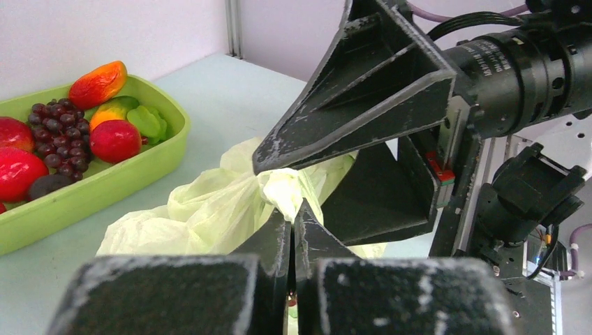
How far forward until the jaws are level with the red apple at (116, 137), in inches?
10.3 inches
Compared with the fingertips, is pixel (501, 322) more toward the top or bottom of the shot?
bottom
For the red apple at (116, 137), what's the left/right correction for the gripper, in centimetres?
28.7 centimetres left
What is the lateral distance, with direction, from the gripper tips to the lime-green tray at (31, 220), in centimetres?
32.3 centimetres left
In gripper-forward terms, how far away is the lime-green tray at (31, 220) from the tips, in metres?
0.104 metres
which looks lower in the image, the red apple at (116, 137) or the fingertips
the fingertips
